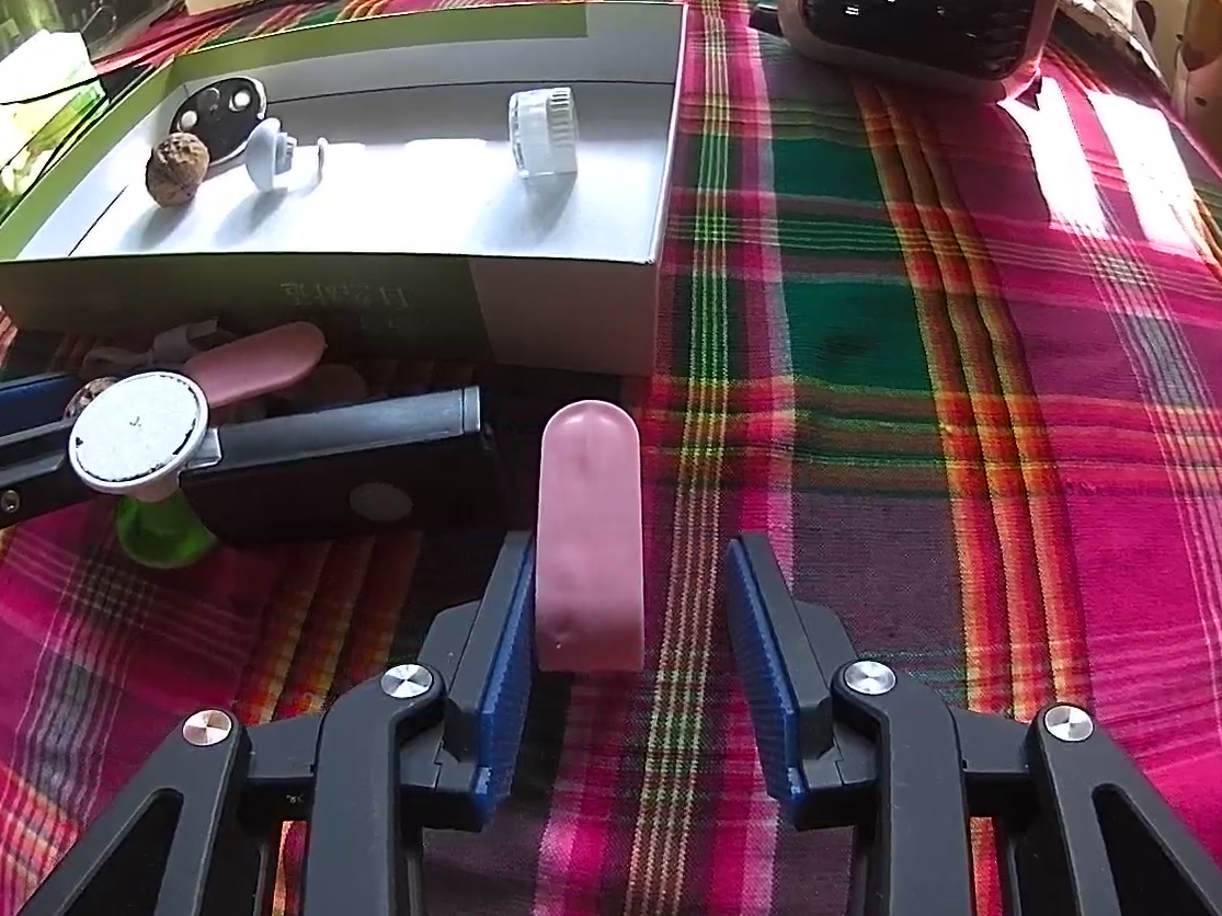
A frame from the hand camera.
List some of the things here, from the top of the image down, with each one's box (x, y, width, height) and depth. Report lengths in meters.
- white round cap: [509, 88, 69, 91]; 0.187 m
- white round cap: [243, 117, 53, 77]; 0.198 m
- pink plastic object: [183, 322, 143, 89]; 0.134 m
- pink plastic object: [535, 401, 109, 272]; 0.101 m

